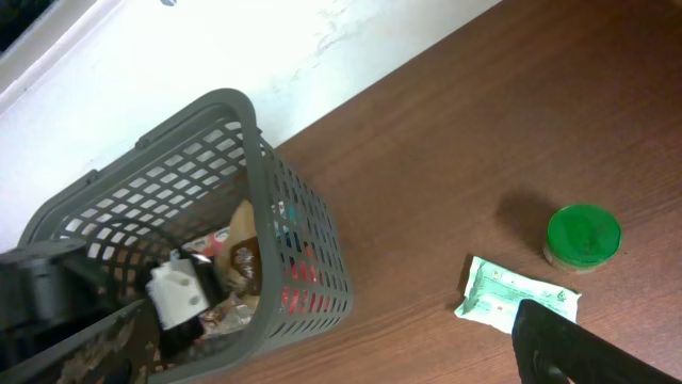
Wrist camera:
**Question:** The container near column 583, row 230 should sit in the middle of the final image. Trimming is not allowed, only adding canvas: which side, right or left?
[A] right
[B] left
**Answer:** A

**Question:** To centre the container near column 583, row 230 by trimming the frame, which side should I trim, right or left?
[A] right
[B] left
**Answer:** B

